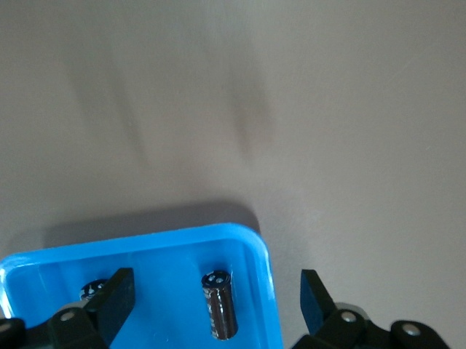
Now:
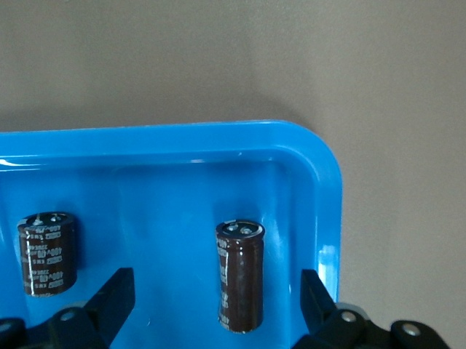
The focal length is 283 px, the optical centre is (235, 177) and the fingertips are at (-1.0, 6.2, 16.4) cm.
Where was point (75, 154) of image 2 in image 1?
[109, 254]
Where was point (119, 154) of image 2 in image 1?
[136, 251]
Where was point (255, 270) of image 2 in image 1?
[228, 303]
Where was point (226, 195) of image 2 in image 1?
[205, 257]
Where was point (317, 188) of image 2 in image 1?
[255, 256]
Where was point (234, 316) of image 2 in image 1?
[219, 331]
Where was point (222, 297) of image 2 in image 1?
[210, 321]
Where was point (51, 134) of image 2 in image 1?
[89, 245]
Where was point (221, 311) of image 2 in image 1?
[211, 329]
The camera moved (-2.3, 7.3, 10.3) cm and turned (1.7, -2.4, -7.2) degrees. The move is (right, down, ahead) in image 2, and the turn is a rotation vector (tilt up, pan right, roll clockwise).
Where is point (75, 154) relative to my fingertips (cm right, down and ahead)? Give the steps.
Same point in image 1: (109, 254)
Lens distortion: small
Without the rotation = (109, 254) rotated by (-1.7, 2.4, 7.2) degrees = (113, 246)
Parallax in y = 246 − 154 = 92 px
Pixels from centre = 246 − 177 = 69 px
Depth = (focal length × move down − pixels from centre × move ahead) ÷ parallax = (283 × 7.3 − 69 × 10.3) ÷ 92 = (2065.9 − 710.7) ÷ 92 = 1355.2 ÷ 92 = 14.7 cm
Right of the camera = (x − centre x) × depth ÷ focal length = (75 − 235) × 14.7 ÷ 283 = -8.3 cm
Down from the camera = (y − centre y) × depth ÷ focal length = (154 − 177) × 14.7 ÷ 283 = -1.2 cm
From the fingertips = (right, down, depth) − fingertips = (-8.3, -1.2, 14.7) − (-1.0, 6.2, 16.4) = (-7.3, -7.4, -1.7) cm
Between the fingers? no
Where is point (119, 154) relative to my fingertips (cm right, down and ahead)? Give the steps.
Same point in image 1: (136, 251)
Lens distortion: small
Without the rotation = (136, 251) rotated by (-1.7, 2.4, 7.2) degrees = (140, 247)
Parallax in y = 247 − 154 = 93 px
Pixels from centre = 247 − 177 = 70 px
Depth = (focal length × move down − pixels from centre × move ahead) ÷ parallax = (283 × 7.3 − 70 × 10.3) ÷ 93 = (2065.9 − 721) ÷ 93 = 1344.9 ÷ 93 = 14.5 cm
Right of the camera = (x − centre x) × depth ÷ focal length = (119 − 235) × 14.5 ÷ 283 = -5.9 cm
Down from the camera = (y − centre y) × depth ÷ focal length = (154 − 177) × 14.5 ÷ 283 = -1.2 cm
From the fingertips = (right, down, depth) − fingertips = (-5.9, -1.2, 14.5) − (-1.0, 6.2, 16.4) = (-4.9, -7.4, -1.9) cm
Between the fingers? no
